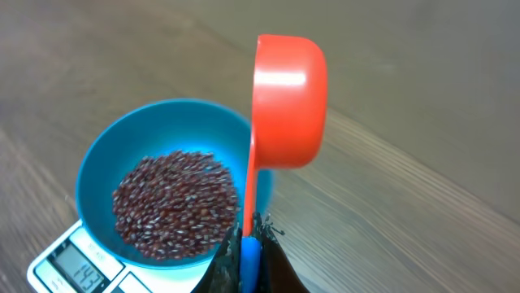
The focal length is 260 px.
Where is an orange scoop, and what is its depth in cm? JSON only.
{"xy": [289, 84], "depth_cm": 9.9}
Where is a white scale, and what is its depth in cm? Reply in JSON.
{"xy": [75, 268], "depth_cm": 25.5}
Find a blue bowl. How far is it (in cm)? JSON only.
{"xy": [187, 124], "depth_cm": 29.9}
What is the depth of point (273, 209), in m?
0.34
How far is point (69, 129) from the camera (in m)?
0.36
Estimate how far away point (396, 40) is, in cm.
33.5
